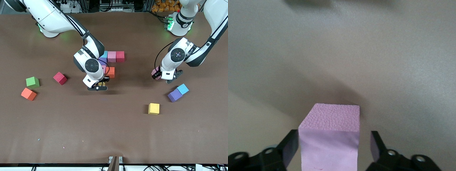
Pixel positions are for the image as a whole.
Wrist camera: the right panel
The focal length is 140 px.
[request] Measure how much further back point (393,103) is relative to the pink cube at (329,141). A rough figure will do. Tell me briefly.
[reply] 4 cm more distance.
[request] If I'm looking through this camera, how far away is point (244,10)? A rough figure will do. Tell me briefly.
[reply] About 17 cm.
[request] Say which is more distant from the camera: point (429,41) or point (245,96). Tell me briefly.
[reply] It would be point (245,96).
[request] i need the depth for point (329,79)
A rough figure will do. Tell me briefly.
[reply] The depth is 18 cm.
